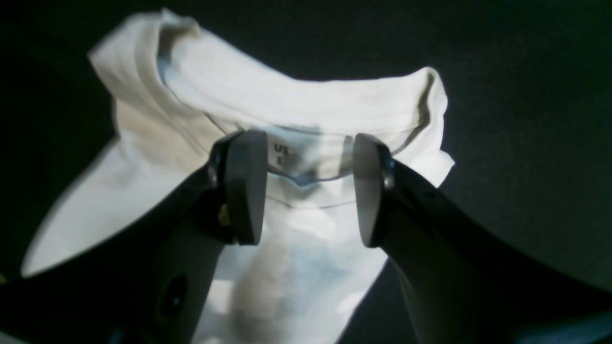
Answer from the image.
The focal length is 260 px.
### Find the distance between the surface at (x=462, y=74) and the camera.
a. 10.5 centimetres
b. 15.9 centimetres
b

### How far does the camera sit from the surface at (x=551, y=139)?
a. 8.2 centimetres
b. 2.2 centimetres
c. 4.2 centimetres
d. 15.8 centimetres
d

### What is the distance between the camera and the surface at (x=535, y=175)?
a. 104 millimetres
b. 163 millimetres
b

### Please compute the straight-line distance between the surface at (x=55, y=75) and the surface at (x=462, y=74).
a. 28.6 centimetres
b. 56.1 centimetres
a

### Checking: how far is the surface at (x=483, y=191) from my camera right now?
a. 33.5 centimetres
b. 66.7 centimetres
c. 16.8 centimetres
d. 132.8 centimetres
c

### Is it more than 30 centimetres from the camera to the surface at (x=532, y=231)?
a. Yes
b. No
b

